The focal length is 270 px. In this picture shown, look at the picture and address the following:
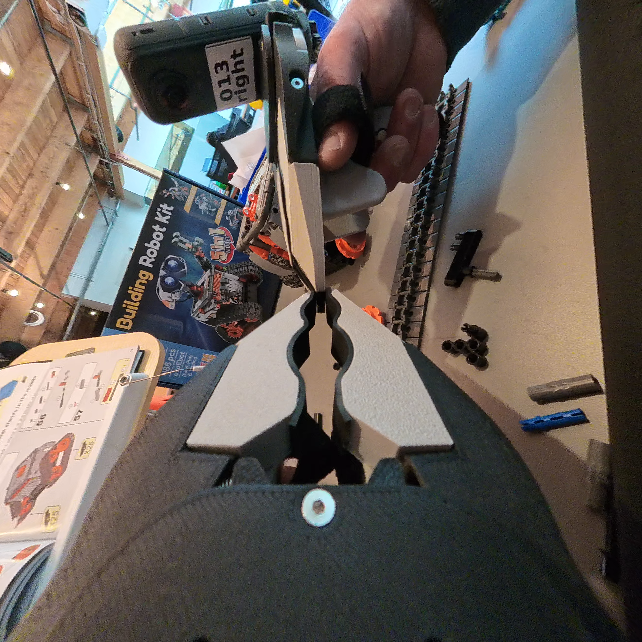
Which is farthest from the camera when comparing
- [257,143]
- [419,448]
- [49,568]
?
[257,143]

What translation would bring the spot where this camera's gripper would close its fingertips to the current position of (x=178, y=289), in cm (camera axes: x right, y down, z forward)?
(-22.1, -3.4, 26.4)

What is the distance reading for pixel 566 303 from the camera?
13.0cm

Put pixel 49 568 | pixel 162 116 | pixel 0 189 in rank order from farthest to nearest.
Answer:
pixel 0 189
pixel 49 568
pixel 162 116

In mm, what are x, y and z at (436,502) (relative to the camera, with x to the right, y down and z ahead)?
(21, 34, 50)

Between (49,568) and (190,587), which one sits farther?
(49,568)

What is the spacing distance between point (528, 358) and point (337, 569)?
0.141 metres

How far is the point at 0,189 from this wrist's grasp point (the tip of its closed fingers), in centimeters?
570.3

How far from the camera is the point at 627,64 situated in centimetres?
11.9

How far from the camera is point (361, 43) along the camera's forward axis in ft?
0.475

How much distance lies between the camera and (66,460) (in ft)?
0.856

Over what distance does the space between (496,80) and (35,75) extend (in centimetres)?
568.0

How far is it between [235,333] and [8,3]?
5191 mm

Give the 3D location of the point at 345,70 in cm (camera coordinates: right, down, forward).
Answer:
(1.3, -12.9, 13.9)

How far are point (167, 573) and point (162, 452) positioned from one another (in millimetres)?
26

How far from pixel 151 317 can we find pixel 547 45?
49.0 cm

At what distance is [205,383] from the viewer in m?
0.080

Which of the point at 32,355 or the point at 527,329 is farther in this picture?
the point at 32,355

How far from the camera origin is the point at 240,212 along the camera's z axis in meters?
0.467

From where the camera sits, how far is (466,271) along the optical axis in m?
0.174

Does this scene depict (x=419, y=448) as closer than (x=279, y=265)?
Yes

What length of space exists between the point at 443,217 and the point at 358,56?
118mm

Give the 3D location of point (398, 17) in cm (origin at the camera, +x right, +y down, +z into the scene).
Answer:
(4.3, -16.9, 15.0)

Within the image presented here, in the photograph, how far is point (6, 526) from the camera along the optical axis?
0.239m

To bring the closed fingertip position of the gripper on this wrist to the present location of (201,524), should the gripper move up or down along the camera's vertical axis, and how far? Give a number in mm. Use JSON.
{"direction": "down", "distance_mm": 51}

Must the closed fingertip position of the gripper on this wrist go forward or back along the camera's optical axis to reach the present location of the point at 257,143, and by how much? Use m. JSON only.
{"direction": "forward", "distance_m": 0.301}

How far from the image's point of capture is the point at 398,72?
0.163 m
